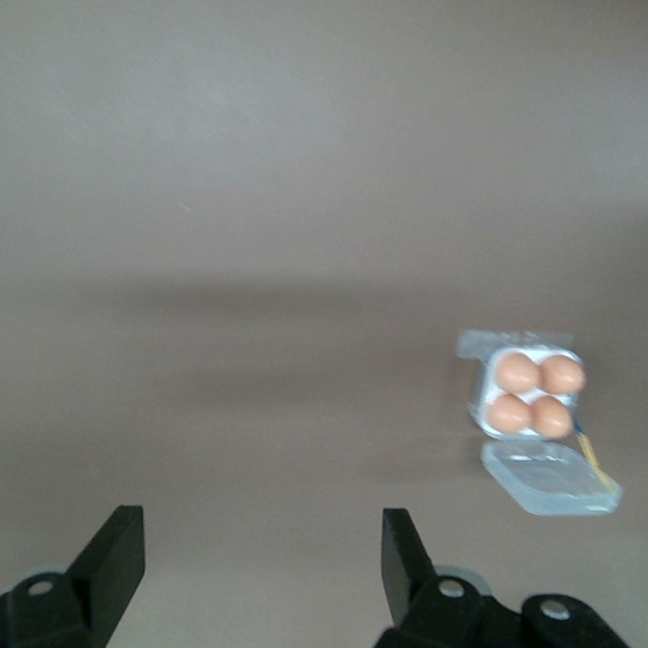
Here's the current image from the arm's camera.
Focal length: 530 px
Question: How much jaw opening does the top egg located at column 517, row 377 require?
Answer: Approx. 4.2 cm.

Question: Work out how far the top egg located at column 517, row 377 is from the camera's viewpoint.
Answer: Approx. 52.1 cm.

